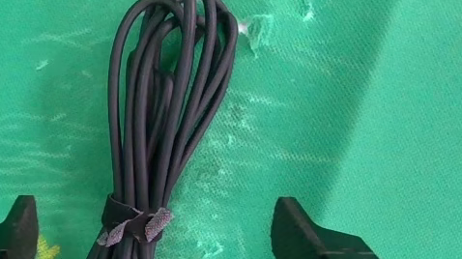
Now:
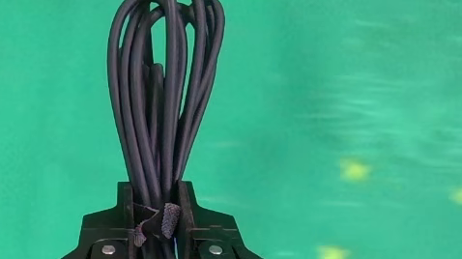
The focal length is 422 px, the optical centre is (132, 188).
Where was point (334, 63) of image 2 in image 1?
[11, 90]
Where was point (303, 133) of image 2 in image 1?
out of view
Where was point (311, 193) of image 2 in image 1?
out of view
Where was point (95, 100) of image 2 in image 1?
out of view
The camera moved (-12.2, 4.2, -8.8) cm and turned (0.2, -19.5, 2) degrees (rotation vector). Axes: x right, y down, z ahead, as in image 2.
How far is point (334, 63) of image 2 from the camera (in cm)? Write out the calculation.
Same point in image 1: (11, 90)
Lens distortion: small
Without the rotation = (11, 90) rotated by (-0.2, 19.5, -2) degrees = (155, 97)
Disparity in x = 155 - 334 = -179 px
Pixels from centre = 155 - 132 = 23 px
Depth = (focal length × move right - pixels from centre × move ahead) / disparity = (422 × (-12.2) - 23 × (-8.8)) / (-179) = (-5148.4 - (-202.4)) / (-179) = -4946 / (-179) = 27.6 cm
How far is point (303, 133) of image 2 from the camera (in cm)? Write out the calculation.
Same point in image 1: out of view, so can't triangulate
Depth ≈ 28.4 cm
